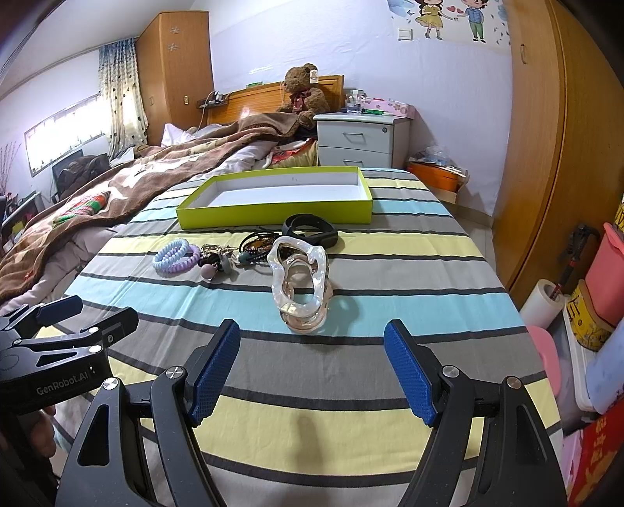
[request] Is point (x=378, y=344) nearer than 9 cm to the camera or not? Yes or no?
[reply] no
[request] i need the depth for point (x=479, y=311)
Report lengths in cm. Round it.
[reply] 18
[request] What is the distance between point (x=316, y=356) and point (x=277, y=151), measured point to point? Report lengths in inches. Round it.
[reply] 43
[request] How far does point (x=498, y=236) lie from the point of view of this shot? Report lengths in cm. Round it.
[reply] 98
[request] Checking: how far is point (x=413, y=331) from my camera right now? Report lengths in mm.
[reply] 172
